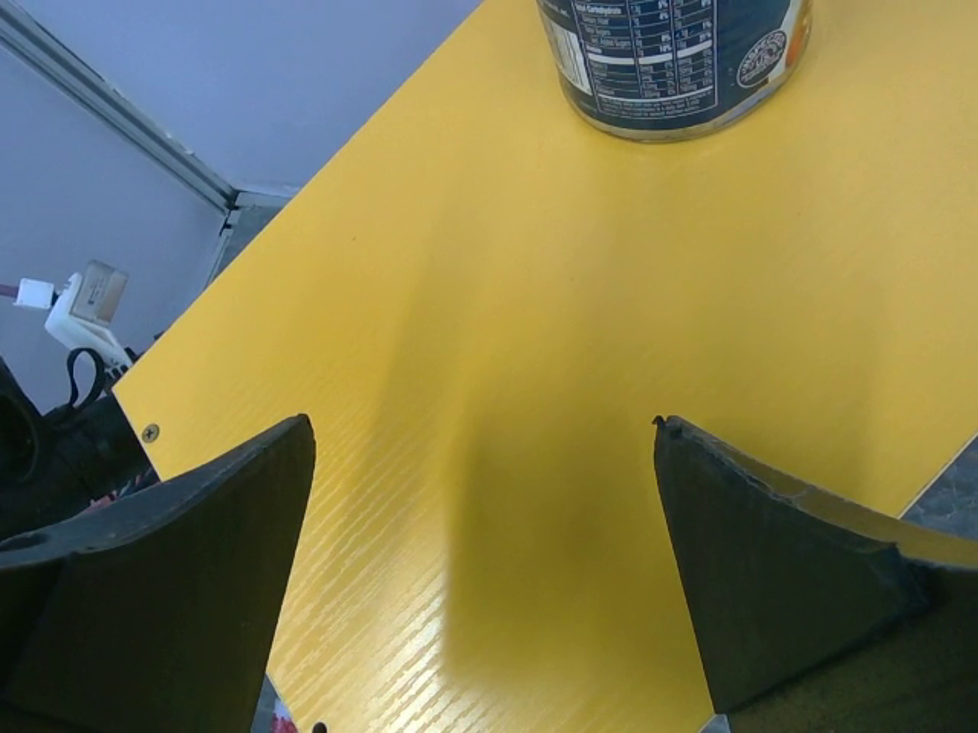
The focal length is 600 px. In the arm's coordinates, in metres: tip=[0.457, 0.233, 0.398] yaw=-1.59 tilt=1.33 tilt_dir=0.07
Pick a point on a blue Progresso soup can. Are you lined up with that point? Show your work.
Blue Progresso soup can: at (653, 69)
Going straight down, the gripper lands at: (522, 469)
Gap right in the picture ≈ 0.055 m
Gap up in the picture ≈ 0.103 m
Picture right, in the arm's axes = (cos(yaw), sin(yaw)) = (cos(-1.59), sin(-1.59)) = (-0.019, -1.000)
Picture up, in the arm's axes = (-sin(yaw), cos(yaw)) = (1.000, -0.019)
Move = gap right × picture right + gap up × picture up = 0.055 × (-0.019, -1.000) + 0.103 × (1.000, -0.019) = (0.102, -0.057) m
Target = tip + move = (0.457, 0.233) + (0.102, -0.057) = (0.559, 0.176) m
Length of the move = √(0.102² + (-0.057)²) = 0.117 m
Lined up (within 0.02 m)? 0.117 ≥ 0.02, so no
